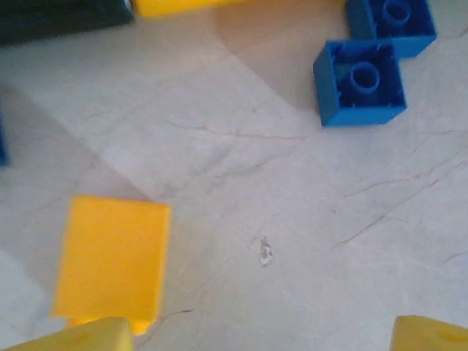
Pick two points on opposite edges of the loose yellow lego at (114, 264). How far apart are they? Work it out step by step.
Physical size ≈ 3.4 cm
Opposite edges: (61, 258), (164, 271)
Apparent size = √((164 − 61)² + (271 − 258)²) = 104 px
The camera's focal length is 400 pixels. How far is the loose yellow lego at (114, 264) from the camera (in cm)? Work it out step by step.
Distance = focal length × physical size ÷ apparent size = 400 × 3.4 ÷ 104 = 13.1 cm
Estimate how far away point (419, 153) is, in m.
0.19
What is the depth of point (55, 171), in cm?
16.0
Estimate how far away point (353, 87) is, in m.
0.17
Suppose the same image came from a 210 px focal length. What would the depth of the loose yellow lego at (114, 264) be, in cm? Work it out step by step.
Distance = focal length × physical size ÷ apparent size = 210 × 3.4 ÷ 104 = 6.9 cm
